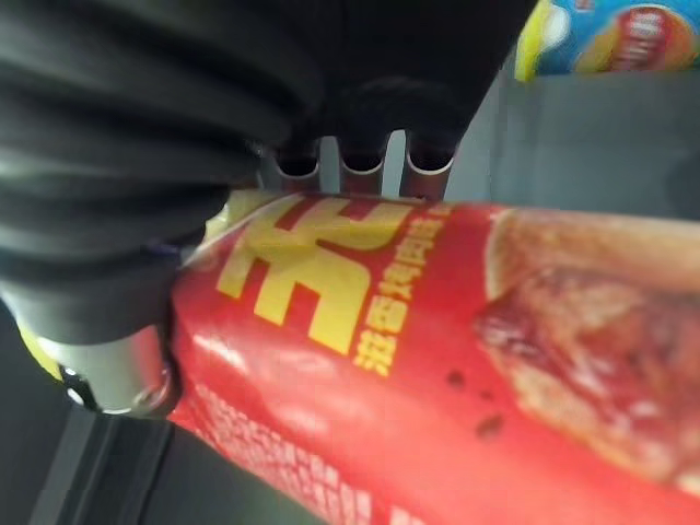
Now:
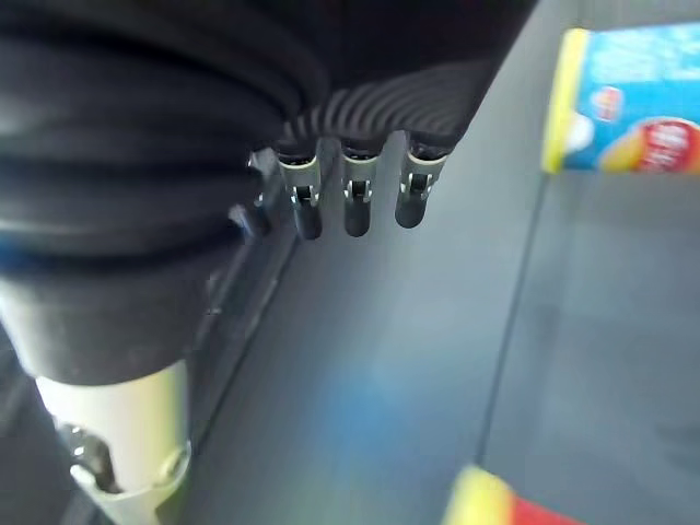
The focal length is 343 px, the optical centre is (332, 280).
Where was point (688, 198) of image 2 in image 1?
[656, 105]
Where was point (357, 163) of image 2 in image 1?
on the gripper
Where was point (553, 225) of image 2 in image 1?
[527, 148]
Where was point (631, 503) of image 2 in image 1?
hidden
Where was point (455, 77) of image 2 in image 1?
on the gripper
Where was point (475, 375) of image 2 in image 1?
hidden
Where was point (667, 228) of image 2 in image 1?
[638, 137]
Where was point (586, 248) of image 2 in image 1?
[562, 167]
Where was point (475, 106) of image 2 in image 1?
on the gripper
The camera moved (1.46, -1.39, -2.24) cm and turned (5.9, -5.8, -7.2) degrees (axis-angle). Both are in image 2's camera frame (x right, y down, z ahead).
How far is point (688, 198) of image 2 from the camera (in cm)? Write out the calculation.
In image 1: (656, 105)
Lens distortion: small
With the camera's turn undone = (656, 105) rotated by (-5.9, 5.8, 7.2) degrees = (732, 177)
Parallax in x = 732 - 688 = 44 px
Pixels from centre = 732 - 332 = 400 px
Depth = (focal length * move right - pixels from centre * move ahead) / parallax = (343 * 1.46 - 400 * (-2.24)) / 44 = (500.78 - (-896)) / 44 = 1396.78 / 44 = 31.7 cm
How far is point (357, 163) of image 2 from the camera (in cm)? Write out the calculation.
In image 1: it moves with the camera, so can't triangulate
Depth by eye ≈ 12.7 cm
